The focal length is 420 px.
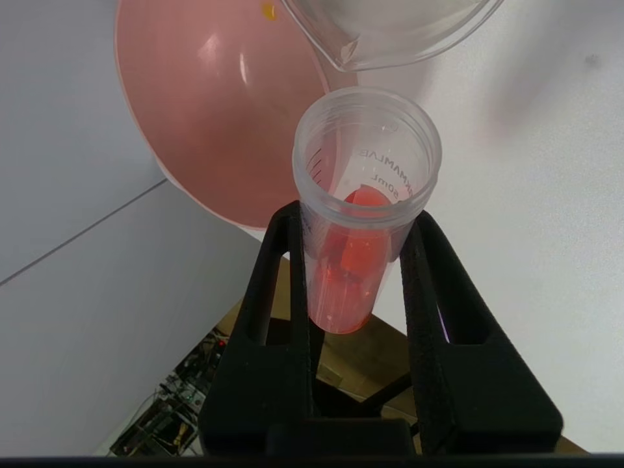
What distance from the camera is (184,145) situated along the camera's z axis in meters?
0.283

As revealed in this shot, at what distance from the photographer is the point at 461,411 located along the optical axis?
0.066 m

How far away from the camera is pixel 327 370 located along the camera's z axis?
2.107m

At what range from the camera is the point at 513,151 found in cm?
22.6

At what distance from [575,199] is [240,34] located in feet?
0.718

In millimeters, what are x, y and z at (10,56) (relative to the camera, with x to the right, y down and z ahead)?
(-183, -108, 253)

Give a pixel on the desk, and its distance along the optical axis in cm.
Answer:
(588, 228), 22.7 cm

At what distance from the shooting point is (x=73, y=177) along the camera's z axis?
0.341 metres

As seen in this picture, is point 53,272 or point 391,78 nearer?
point 391,78

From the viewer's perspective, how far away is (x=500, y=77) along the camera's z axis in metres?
0.208

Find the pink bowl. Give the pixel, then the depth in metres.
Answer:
[211,117], 0.288 metres

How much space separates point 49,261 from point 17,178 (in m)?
0.094

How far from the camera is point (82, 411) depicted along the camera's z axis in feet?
1.788

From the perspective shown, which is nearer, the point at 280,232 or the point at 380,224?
the point at 380,224

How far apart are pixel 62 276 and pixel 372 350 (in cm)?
155.9

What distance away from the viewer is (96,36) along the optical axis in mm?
294

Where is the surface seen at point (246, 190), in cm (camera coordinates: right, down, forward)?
(-4.4, -2.9, 28.0)

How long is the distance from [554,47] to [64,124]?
0.318 m

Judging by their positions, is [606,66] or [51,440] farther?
[51,440]
